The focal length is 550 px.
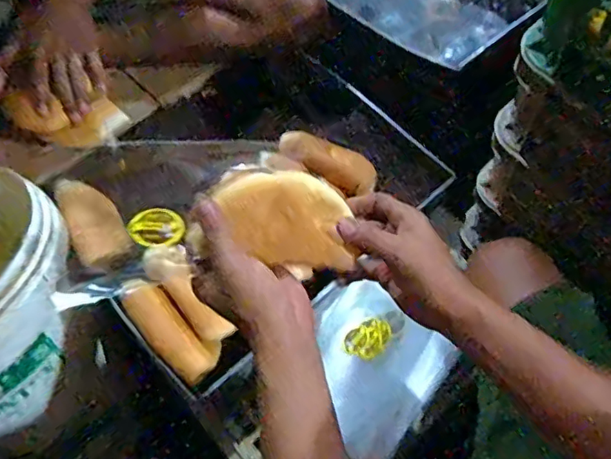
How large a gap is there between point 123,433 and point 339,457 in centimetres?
47.3

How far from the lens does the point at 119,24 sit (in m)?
0.817

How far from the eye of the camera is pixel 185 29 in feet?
2.739

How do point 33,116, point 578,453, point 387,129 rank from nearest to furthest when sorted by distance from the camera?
1. point 578,453
2. point 33,116
3. point 387,129

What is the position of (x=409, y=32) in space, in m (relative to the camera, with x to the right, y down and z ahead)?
(0.195, -0.370, 0.993)

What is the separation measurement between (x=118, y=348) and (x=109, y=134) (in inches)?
11.84

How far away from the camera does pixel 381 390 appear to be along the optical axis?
0.657 meters

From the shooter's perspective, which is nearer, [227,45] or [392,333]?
[392,333]

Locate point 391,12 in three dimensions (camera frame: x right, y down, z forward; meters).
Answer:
(0.170, -0.428, 1.045)

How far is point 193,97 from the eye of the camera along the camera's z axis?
34.25 inches

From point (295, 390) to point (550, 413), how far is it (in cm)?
20.1

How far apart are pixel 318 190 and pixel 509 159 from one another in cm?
32.3

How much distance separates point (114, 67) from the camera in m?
0.826

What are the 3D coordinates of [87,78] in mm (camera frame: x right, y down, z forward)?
(-295, -207, 766)

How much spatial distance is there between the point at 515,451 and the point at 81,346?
560 millimetres

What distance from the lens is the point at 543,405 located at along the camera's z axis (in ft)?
1.388

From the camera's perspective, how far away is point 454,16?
103.3 cm

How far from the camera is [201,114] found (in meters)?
0.879

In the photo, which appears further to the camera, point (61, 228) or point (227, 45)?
point (227, 45)

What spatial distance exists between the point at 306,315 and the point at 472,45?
2.437 feet

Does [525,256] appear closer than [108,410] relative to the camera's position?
Yes

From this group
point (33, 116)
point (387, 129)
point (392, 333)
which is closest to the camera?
point (392, 333)

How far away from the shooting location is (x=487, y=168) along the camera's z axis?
759 mm
